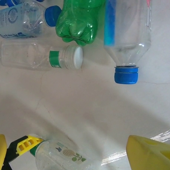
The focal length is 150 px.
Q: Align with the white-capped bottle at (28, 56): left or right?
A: left
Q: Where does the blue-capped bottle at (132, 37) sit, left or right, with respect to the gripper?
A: right
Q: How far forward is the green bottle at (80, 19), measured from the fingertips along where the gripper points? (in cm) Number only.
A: 14.7
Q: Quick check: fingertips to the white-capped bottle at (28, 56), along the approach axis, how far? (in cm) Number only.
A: 19.7
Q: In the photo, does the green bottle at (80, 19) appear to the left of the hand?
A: no
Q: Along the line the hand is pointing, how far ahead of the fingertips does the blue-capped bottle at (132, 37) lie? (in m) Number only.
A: 0.113
